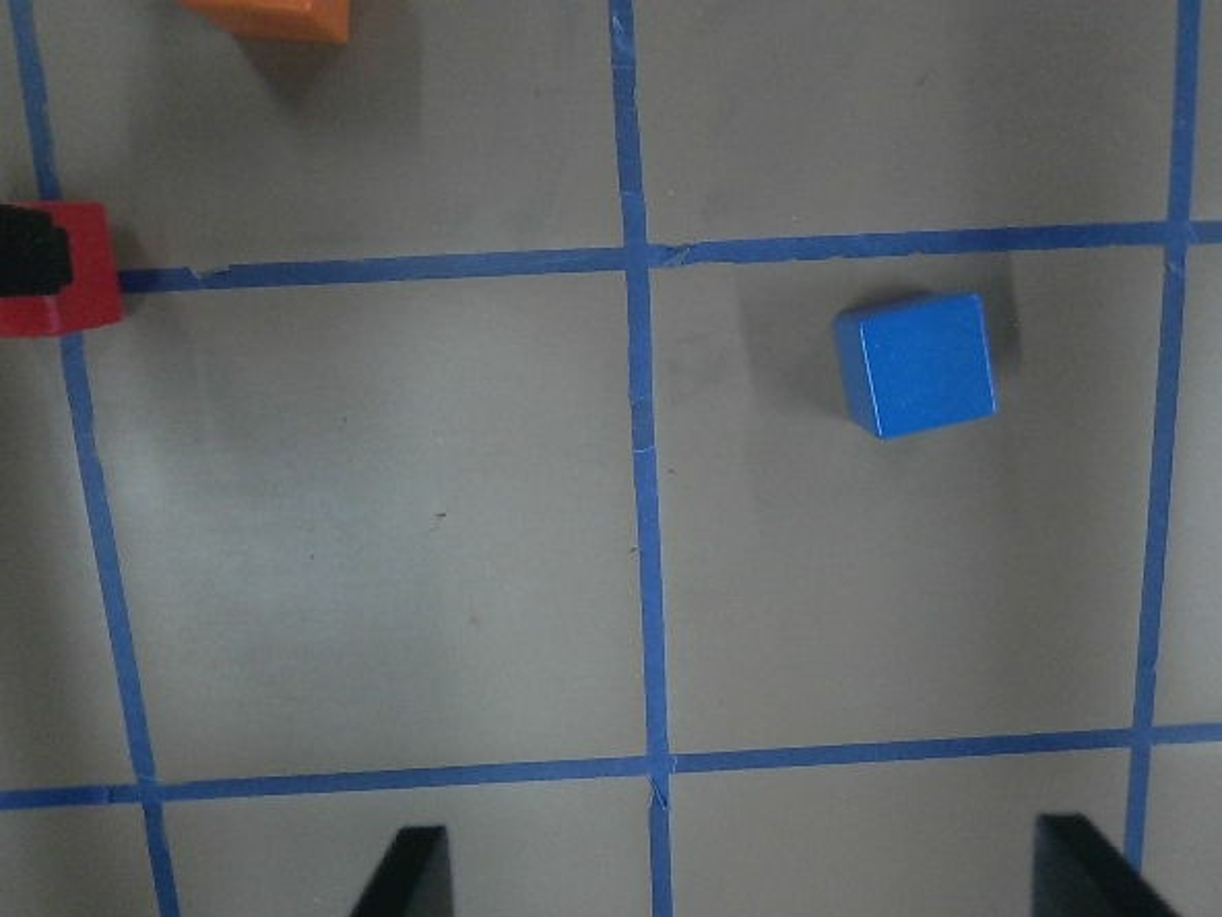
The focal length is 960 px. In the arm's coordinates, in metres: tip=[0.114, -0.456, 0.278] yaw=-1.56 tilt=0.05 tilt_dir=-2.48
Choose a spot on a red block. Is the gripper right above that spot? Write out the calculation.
Red block: at (89, 304)
Going straight down, the gripper lands at: (674, 529)
Error right in the image ≈ -0.232 m
Error up in the image ≈ 0.106 m
Image right, in the arm's axes = (cos(yaw), sin(yaw)) = (cos(-1.56), sin(-1.56)) = (0.011, -1.000)
Image up, in the arm's axes = (-sin(yaw), cos(yaw)) = (1.000, 0.011)
Move = error right · image right + error up · image up = -0.232 · (0.011, -1.000) + 0.106 · (1.000, 0.011) = (0.103, 0.233) m
Goal = tip + move = (0.114, -0.456) + (0.103, 0.233) = (0.217, -0.223) m
Distance to move = √(0.103² + 0.233²) = 0.255 m
Lined up (within 0.02 m)? 0.255 ≥ 0.02, so no
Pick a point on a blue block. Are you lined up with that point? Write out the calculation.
Blue block: at (915, 356)
Going straight down, the gripper lands at: (674, 529)
Error right in the image ≈ 0.095 m
Error up in the image ≈ 0.076 m
Image right, in the arm's axes = (cos(yaw), sin(yaw)) = (cos(-1.56), sin(-1.56)) = (0.011, -1.000)
Image up, in the arm's axes = (-sin(yaw), cos(yaw)) = (1.000, 0.011)
Move = error right · image right + error up · image up = 0.095 · (0.011, -1.000) + 0.076 · (1.000, 0.011) = (0.077, -0.094) m
Goal = tip + move = (0.114, -0.456) + (0.077, -0.094) = (0.191, -0.550) m
Distance to move = √(0.077² + (-0.094)²) = 0.122 m
Lined up (within 0.02 m)? 0.122 ≥ 0.02, so no
